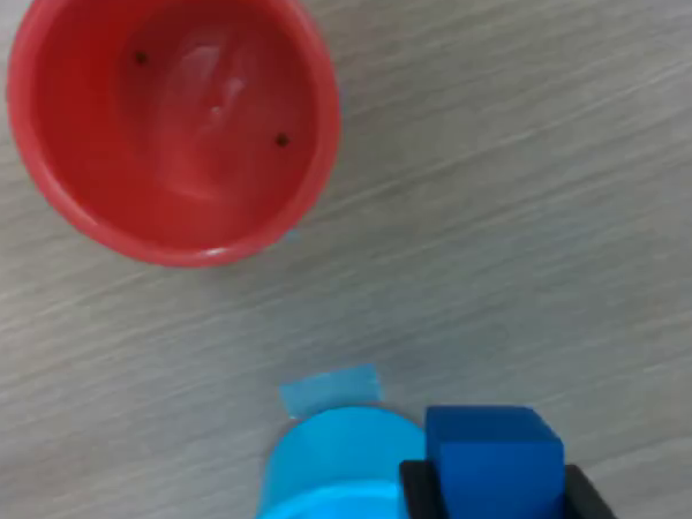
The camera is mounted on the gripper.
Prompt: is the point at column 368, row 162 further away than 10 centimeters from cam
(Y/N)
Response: Y

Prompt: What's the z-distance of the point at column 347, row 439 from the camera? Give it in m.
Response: roughly 0.277 meters

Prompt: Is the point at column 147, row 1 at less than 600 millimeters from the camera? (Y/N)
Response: Y

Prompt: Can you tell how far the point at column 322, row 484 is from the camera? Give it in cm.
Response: roughly 24.1 centimeters

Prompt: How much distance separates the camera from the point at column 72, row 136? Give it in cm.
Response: roughly 22.9 centimeters

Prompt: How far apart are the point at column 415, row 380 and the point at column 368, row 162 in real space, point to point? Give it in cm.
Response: roughly 9.9 centimeters

